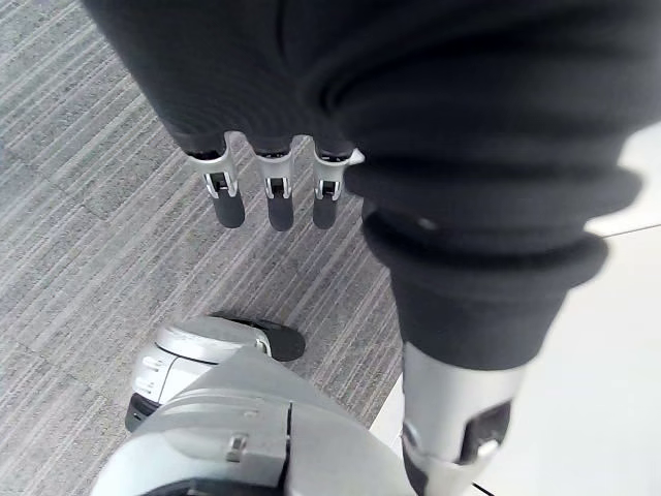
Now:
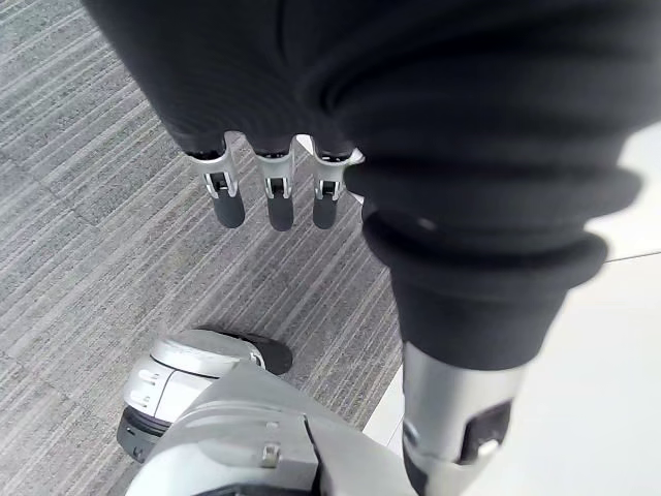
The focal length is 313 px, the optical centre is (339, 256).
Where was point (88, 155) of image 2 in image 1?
[93, 150]
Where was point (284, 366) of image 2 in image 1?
[296, 351]
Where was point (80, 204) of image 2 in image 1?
[89, 199]
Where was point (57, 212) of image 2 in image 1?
[67, 208]
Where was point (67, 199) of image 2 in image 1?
[76, 195]
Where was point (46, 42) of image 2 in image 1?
[46, 38]
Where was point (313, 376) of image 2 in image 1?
[327, 361]
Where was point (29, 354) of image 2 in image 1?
[51, 348]
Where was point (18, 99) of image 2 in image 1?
[22, 98]
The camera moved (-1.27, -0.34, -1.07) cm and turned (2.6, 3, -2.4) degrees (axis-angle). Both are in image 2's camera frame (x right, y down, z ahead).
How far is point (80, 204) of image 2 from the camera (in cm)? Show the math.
Same point in image 1: (89, 199)
Lens distortion: small
Corrected for the turn = (89, 199) rotated by (-2.6, -3, 2.4) degrees = (66, 200)
Disparity in x = 66 − 80 = -14 px
Pixels from centre = 66 − 339 = -273 px
Depth = (focal length × move right − pixels from centre × move ahead) ÷ disparity = (313 × (-1.27) − (-273) × (-1.07)) ÷ (-14) = (-397.51 − 292.11) ÷ (-14) = -689.62 ÷ (-14) = 49.3 cm
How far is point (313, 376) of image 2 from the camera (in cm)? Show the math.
Same point in image 1: (327, 361)
Lens distortion: small
Corrected for the turn = (327, 361) rotated by (-2.6, -3, 2.4) degrees = (305, 377)
Disparity in x = 305 − 313 = -8 px, too small to triangulate
Estimated depth ≈ 60.2 cm
